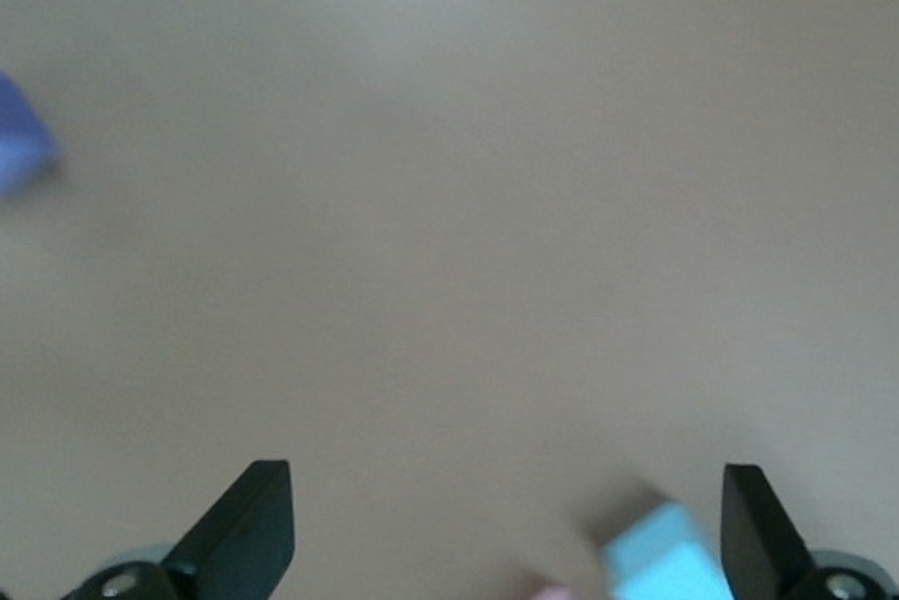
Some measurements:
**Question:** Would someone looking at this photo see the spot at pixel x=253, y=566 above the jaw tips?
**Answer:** no

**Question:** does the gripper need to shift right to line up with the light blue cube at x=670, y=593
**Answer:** yes

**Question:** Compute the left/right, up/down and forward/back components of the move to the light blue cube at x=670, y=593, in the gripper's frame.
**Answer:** right 8.3 cm; down 19.1 cm; forward 27.5 cm

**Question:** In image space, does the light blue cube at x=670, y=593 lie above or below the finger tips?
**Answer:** below

